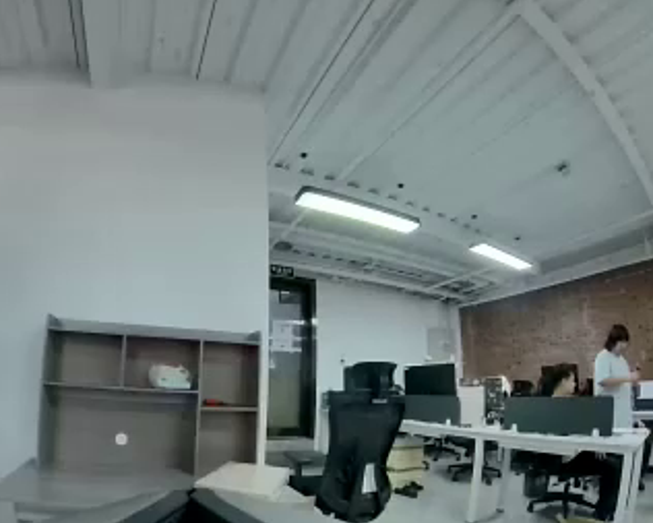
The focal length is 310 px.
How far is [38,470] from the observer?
0.612m

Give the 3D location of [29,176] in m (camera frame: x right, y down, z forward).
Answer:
(-1.317, -0.507, 1.068)

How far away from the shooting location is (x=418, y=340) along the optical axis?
18.138ft

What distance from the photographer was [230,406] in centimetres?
116.7

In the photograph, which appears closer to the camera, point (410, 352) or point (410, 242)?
point (410, 242)

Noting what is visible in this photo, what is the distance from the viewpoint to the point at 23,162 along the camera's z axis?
3.520ft

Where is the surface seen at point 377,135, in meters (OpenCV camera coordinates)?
(0.418, -0.963, 2.580)

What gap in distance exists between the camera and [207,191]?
1.528m

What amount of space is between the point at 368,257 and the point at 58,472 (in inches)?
174.45

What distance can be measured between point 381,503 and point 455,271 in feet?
13.029

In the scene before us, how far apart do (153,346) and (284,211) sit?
243.3 centimetres

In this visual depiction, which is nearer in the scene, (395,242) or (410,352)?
(395,242)

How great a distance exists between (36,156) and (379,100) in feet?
6.957

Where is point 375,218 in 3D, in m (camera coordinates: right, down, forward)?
(0.410, -0.364, 2.854)

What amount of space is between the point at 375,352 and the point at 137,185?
4383 mm

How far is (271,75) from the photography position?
1954 millimetres

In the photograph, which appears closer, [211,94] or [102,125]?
[102,125]

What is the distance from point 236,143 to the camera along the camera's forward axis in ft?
5.700

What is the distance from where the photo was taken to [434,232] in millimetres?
3726

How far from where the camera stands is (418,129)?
254.1 centimetres

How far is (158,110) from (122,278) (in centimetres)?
101.6

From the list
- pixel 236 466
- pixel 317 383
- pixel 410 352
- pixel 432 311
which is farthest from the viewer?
pixel 432 311

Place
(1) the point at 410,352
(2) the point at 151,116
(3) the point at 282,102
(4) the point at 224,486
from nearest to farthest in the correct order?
(4) the point at 224,486 → (2) the point at 151,116 → (3) the point at 282,102 → (1) the point at 410,352
